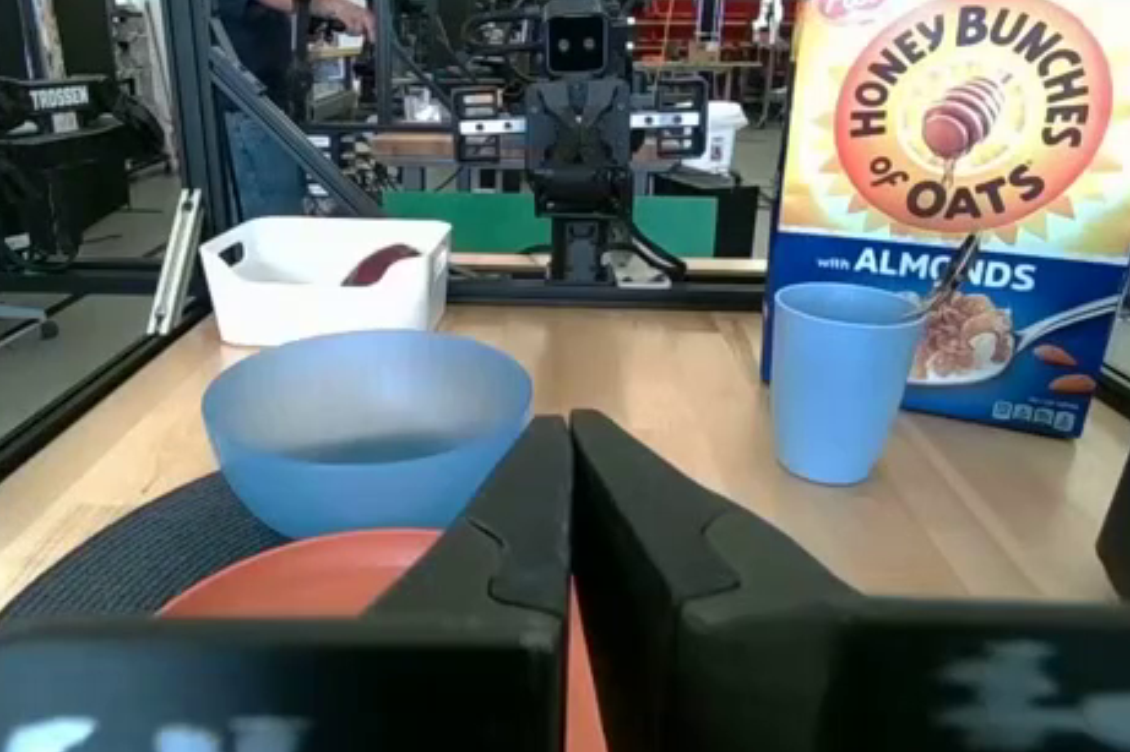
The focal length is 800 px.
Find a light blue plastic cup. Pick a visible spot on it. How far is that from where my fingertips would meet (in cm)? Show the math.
Where the fingertips would meet: at (550, 463), depth ≈ 10.9 cm
Light blue plastic cup: at (849, 331), depth ≈ 40.8 cm
Ahead = object depth − fingertip depth = 40.8 − 10.9 = 29.9 cm
Right of the fingertips ≈ 18.3 cm
Down from the fingertips ≈ -1.6 cm
Straight-line distance = √(ahead² + right² + down²) = √(29.9² + 18.3² + (-1.6)²) = 35.1 cm
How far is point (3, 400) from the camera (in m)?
2.619
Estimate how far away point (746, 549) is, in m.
0.068
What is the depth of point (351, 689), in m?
0.034
